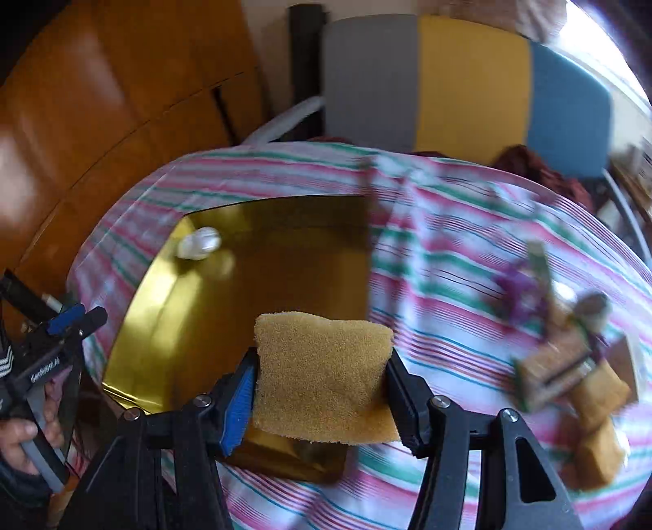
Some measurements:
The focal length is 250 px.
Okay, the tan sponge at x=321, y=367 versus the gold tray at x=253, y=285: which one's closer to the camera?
tan sponge
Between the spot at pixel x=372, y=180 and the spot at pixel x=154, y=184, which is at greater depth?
spot at pixel x=154, y=184
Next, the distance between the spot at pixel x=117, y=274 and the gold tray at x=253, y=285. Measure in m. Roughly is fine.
0.34
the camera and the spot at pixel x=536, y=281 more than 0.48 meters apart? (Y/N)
N
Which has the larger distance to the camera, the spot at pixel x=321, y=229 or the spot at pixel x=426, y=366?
spot at pixel x=321, y=229
